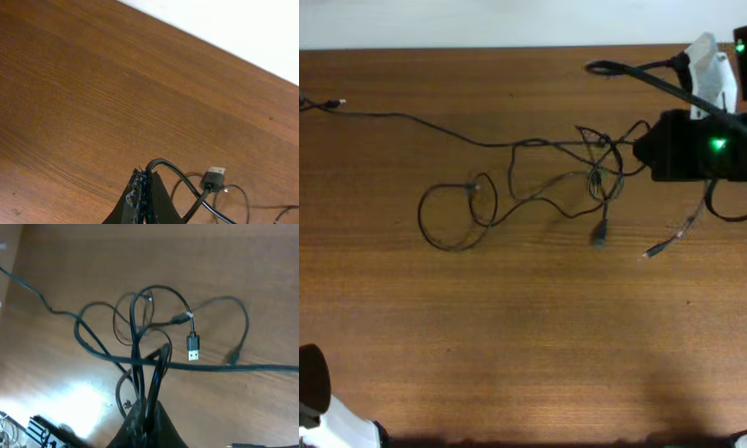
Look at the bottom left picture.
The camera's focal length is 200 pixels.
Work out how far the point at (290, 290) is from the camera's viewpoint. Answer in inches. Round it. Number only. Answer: 14
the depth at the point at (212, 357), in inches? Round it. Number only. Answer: 16
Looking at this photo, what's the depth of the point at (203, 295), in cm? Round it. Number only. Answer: 44
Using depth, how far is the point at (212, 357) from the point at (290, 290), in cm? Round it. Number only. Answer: 19
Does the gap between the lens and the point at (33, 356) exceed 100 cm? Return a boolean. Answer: false
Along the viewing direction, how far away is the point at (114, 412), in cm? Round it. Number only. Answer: 52
